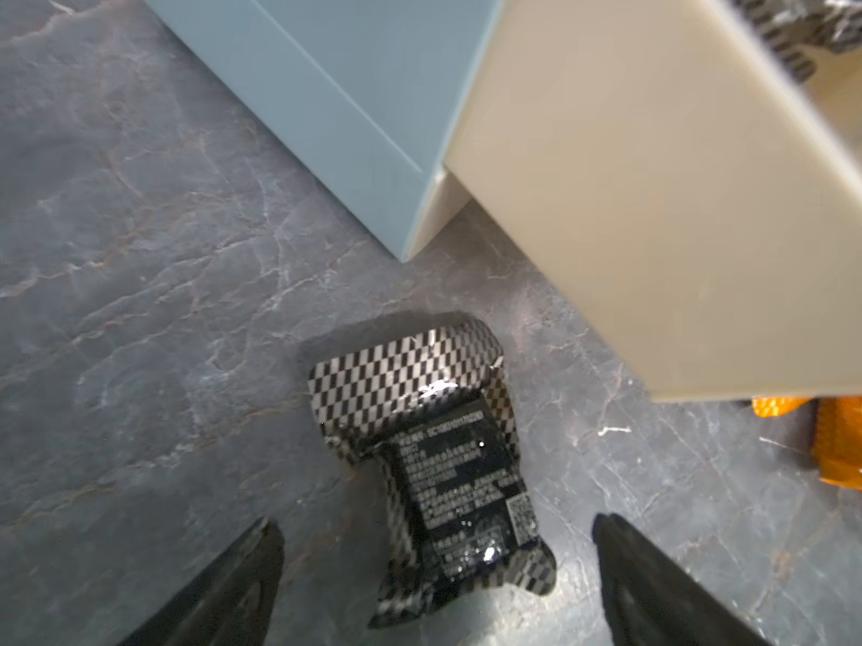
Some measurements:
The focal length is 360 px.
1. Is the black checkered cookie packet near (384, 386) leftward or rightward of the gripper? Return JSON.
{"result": "left"}
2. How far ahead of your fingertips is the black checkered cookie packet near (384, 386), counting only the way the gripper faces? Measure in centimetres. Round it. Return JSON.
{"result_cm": 3}
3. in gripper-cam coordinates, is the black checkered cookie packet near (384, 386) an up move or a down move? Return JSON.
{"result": "up"}
